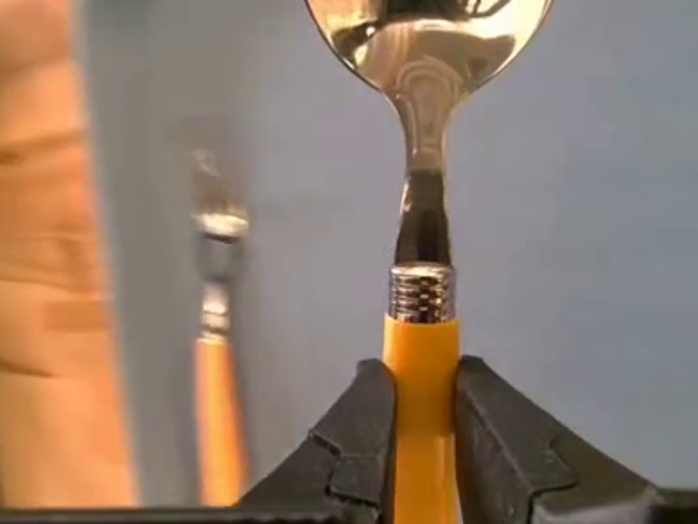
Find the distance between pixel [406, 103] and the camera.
4.0 inches

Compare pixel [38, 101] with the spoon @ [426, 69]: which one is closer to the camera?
the spoon @ [426, 69]

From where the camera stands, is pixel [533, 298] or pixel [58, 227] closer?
pixel [533, 298]

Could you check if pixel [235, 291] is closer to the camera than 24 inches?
yes

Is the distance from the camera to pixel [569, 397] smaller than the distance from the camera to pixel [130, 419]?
yes

